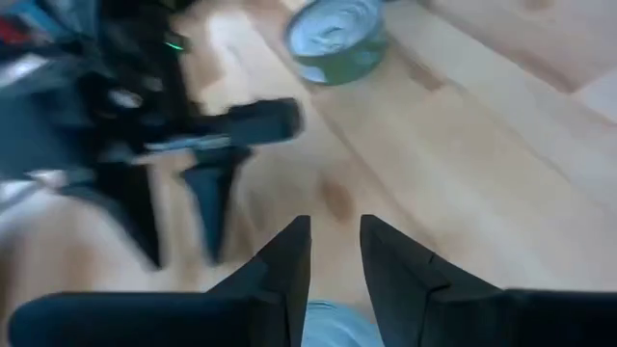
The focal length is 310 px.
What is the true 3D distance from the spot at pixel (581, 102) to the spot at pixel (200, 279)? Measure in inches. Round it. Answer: That's roughly 10 in.
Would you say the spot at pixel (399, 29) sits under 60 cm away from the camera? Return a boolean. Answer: True
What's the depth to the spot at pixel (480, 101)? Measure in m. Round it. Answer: I'd estimate 0.21 m.
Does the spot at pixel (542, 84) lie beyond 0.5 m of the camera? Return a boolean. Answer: False
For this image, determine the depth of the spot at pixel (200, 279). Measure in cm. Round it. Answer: It's about 21 cm away.
